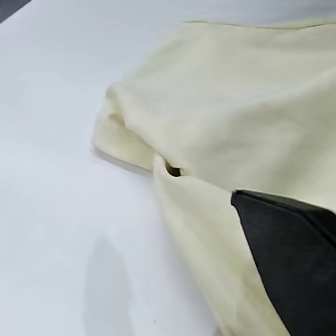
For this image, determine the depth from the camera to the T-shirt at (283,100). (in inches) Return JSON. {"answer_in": 7.5}
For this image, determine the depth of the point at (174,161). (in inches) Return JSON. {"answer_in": 7.1}
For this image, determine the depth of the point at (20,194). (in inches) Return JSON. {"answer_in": 7.6}
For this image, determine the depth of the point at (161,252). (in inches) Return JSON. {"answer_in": 6.0}
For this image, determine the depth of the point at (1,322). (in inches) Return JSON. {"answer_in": 5.1}
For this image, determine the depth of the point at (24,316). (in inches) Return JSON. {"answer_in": 5.2}
